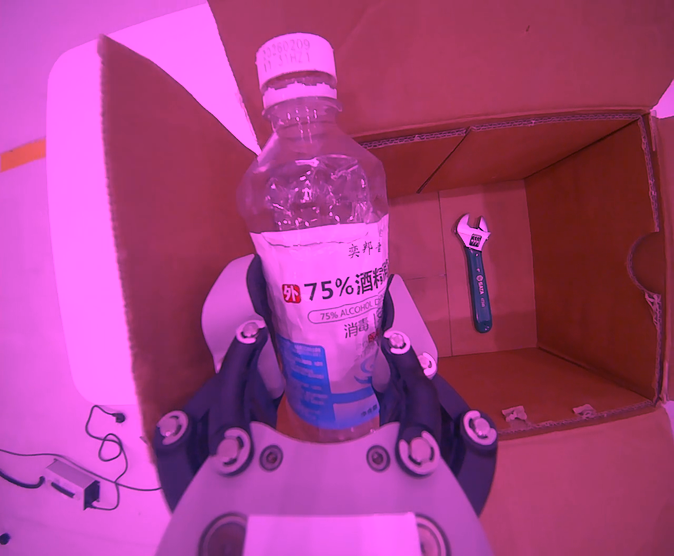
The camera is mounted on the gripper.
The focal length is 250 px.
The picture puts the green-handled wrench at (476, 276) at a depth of 31.7 cm.
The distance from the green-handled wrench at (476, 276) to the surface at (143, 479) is 152.1 cm.
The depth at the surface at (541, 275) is 30.7 cm.
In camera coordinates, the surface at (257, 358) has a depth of 8.3 cm.
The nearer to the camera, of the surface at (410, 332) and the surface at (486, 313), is the surface at (410, 332).
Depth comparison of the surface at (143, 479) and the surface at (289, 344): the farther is the surface at (143, 479).
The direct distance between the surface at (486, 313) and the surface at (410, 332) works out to 27.9 cm.
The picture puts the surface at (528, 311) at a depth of 32.3 cm.
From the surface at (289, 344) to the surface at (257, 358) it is 3.0 cm.
